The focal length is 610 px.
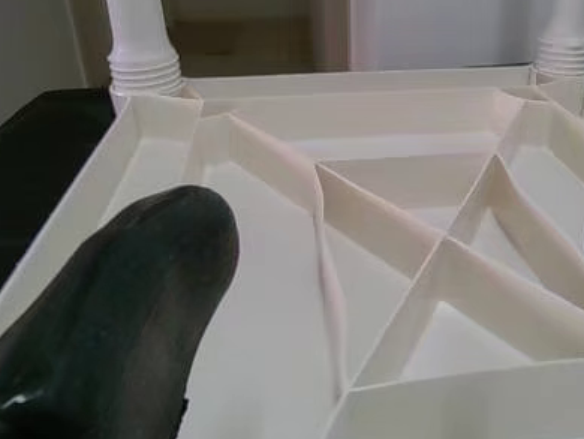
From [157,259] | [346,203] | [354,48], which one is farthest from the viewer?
[354,48]

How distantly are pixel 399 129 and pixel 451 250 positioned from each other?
18.9 cm

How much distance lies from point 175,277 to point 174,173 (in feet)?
1.043

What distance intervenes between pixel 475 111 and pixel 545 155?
0.191 feet

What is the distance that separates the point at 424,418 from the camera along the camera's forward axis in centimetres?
20.0

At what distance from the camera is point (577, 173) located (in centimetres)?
37.3

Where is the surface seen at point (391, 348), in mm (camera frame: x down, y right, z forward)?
(49, 38, 233)

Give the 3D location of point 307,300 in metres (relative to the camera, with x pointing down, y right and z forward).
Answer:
(0.036, 0.008, 0.278)

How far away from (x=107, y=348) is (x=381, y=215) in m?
0.231

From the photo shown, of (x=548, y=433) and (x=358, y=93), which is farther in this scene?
(x=358, y=93)

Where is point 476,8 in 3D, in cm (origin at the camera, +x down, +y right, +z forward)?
(-22.9, 20.0, 62.7)

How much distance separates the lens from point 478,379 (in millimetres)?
195

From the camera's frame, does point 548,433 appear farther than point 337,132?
No

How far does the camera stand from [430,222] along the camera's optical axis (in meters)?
0.330

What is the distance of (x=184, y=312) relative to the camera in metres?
0.085

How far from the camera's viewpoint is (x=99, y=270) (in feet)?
0.236

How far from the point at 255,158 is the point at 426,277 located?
163mm

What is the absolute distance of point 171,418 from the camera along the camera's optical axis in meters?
0.082

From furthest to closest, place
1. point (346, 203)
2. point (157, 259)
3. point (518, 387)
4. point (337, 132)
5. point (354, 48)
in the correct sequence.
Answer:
1. point (354, 48)
2. point (337, 132)
3. point (346, 203)
4. point (518, 387)
5. point (157, 259)

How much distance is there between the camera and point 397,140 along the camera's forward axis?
427 mm

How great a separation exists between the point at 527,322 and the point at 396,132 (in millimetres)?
222

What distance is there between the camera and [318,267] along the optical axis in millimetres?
298

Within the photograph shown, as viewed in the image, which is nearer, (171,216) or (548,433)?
(171,216)
